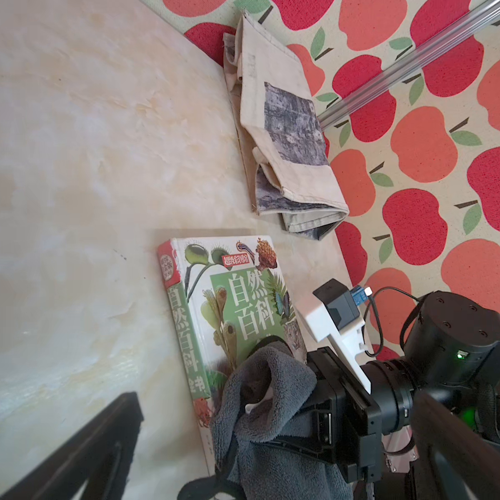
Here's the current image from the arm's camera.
Say how the jaws should travel, in their own frame, to arrive at the grey cloth at x=273, y=473. I need it in centimetres. 0.1 centimeters left, 16.2 centimeters down, 5.8 centimeters forward
Please report the distance between the fingertips and the book at x=231, y=308. I need it in centimetres. 21.3 centimeters
